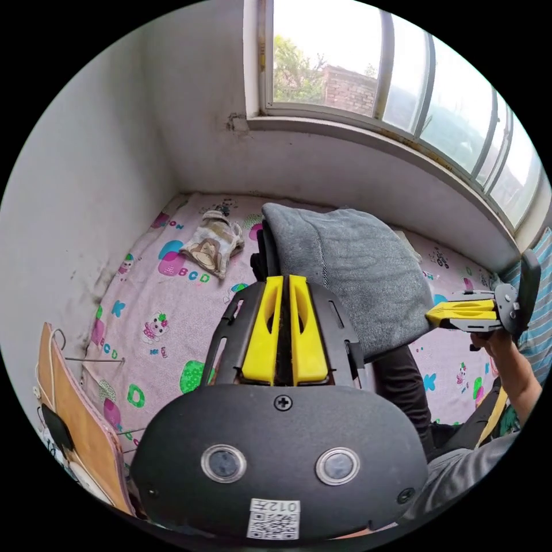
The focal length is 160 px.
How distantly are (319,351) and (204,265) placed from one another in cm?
63.4

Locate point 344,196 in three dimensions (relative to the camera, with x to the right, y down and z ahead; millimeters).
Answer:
(349, -436, 734)

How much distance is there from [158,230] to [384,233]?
100.5cm

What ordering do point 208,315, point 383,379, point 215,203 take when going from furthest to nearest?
point 215,203
point 208,315
point 383,379

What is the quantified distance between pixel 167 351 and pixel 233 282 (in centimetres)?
35.1

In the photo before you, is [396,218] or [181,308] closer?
[181,308]

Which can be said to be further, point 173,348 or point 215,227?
point 215,227

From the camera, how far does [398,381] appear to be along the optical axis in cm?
32.3

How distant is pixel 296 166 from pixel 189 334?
2.777ft

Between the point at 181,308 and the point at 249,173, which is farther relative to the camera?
the point at 249,173

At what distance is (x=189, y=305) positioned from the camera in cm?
53.8

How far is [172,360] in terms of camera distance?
0.433 metres

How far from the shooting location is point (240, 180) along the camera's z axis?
0.788 metres

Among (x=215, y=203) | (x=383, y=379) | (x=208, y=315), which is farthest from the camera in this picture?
(x=215, y=203)

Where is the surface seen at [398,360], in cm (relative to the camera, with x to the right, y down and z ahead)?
(35.6, 23.5, 35.9)

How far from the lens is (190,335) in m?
0.484

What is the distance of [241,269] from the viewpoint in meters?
0.617

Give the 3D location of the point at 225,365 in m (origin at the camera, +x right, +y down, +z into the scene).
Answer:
(-0.023, 0.038, 0.063)

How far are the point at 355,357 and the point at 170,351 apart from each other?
59.3 centimetres

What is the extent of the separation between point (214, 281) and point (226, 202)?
522 mm

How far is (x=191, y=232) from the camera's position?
0.725 metres

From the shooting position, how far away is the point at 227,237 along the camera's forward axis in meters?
0.627

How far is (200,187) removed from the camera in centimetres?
86.2
